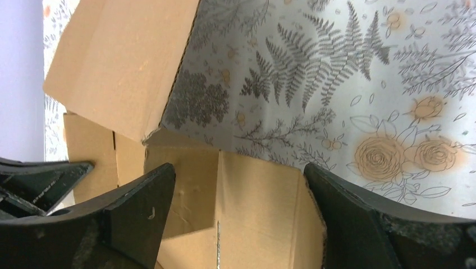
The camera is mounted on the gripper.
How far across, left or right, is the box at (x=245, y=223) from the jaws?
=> Right by 0.5 cm.
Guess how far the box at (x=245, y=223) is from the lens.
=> ~17.6 cm.
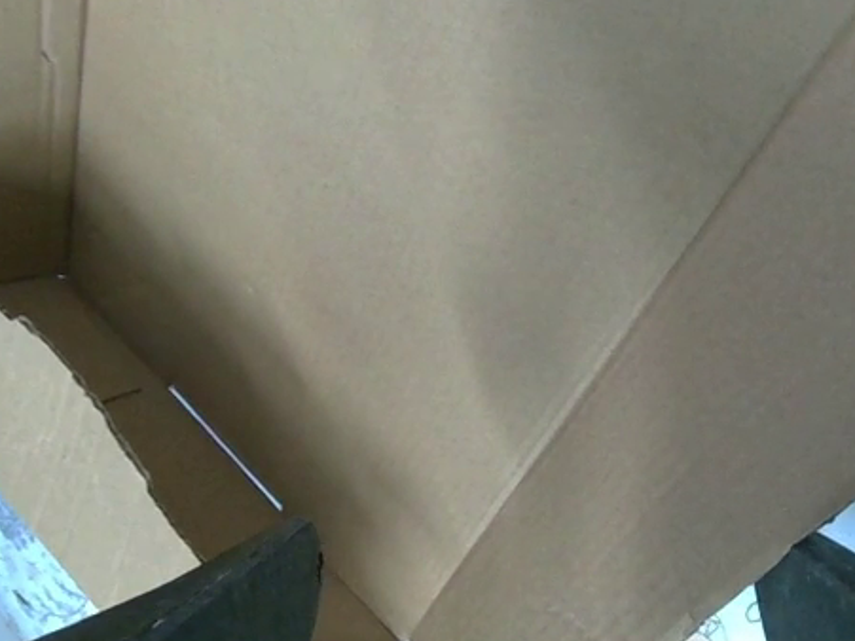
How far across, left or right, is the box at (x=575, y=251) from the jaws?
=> Right by 0.8 cm.
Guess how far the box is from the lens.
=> ~16.5 cm.
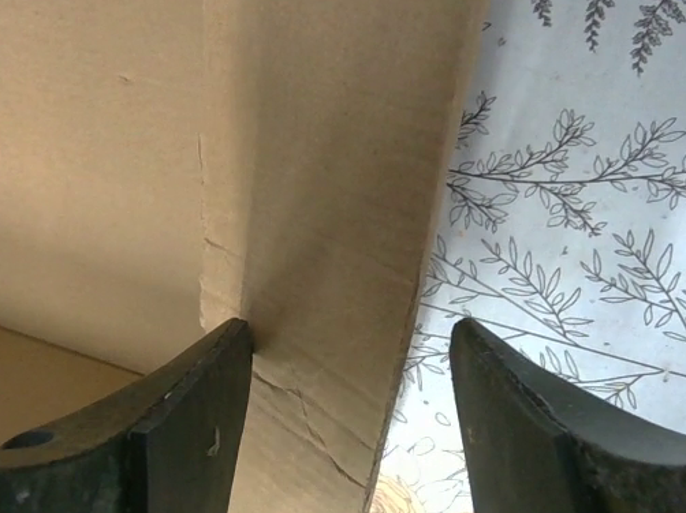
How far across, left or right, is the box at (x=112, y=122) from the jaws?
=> Left by 7.4 cm.
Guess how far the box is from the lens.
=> ~18.3 cm.
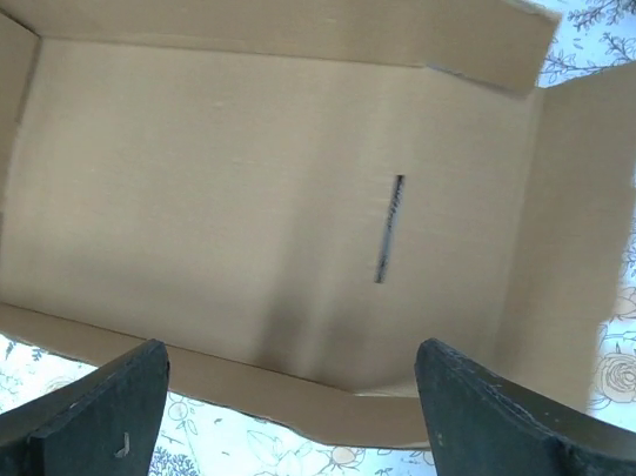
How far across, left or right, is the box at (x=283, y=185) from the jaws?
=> Left by 0.5 cm.
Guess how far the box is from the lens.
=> ~29.1 cm.
